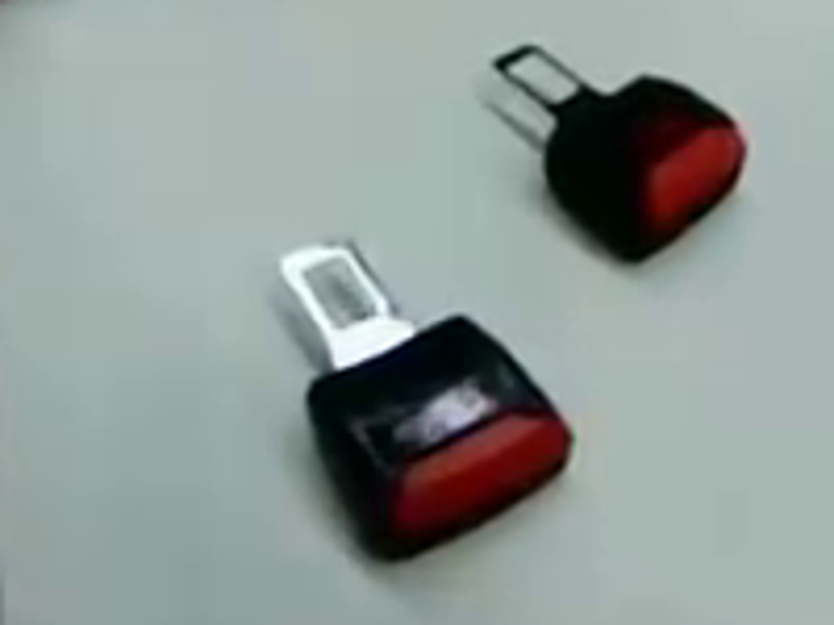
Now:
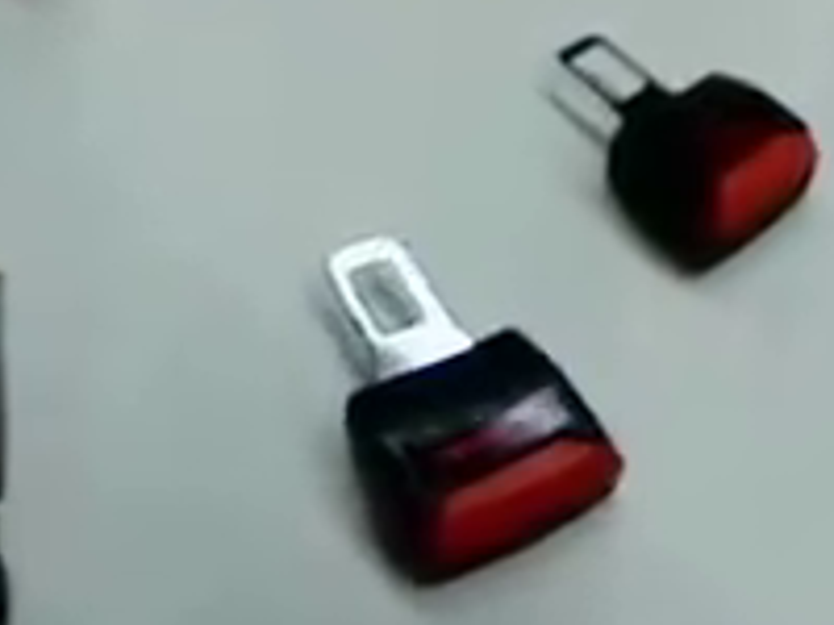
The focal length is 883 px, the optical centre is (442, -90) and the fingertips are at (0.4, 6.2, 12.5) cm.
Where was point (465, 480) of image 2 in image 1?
[426, 459]
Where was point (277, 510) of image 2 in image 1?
[245, 497]
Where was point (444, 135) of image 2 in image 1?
[387, 142]
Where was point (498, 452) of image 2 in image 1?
[456, 430]
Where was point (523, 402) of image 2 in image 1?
[477, 383]
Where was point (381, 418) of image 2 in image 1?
[342, 405]
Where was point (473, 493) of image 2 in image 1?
[433, 471]
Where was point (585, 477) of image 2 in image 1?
[540, 452]
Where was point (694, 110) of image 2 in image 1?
[626, 110]
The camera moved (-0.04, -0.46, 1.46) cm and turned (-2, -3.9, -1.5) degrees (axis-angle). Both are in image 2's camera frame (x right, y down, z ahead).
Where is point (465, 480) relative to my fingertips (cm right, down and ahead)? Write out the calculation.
In image 1: (426, 459)
Lens distortion: too large to triangulate
Depth ≈ 15.2 cm
Right of the camera ≈ 0.5 cm
Down from the camera ≈ 11.6 cm
Offset = (right, down, depth) − fingertips = (0.5, 11.6, 15.2) − (0.4, 6.2, 12.5) = (0.1, 5.4, 2.7) cm
Between the fingers? no
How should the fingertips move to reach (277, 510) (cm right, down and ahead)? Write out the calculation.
In image 1: (245, 497)
Lens distortion: large, but it has little effect on this depth
With the camera's turn undone = (245, 497) rotated by (2, 3.9, 1.5) degrees = (297, 442)
Disparity in y = 442 − 510 = -68 px
Pixels from centre = 442 − (-90) = 532 px
Depth = (focal length × move down − pixels from centre × move ahead) ÷ disparity = (883 × (-0.46) − 532 × 1.46) ÷ (-68) = (-406.18 − 776.72) ÷ (-68) = -1182.9 ÷ (-68) = 17.4 cm
Right of the camera ≈ -4.0 cm
Down from the camera ≈ 14.5 cm
Offset = (right, down, depth) − fingertips = (-4.0, 14.5, 17.4) − (0.4, 6.2, 12.5) = (-4.4, 8.3, 4.9) cm
Between the fingers? no
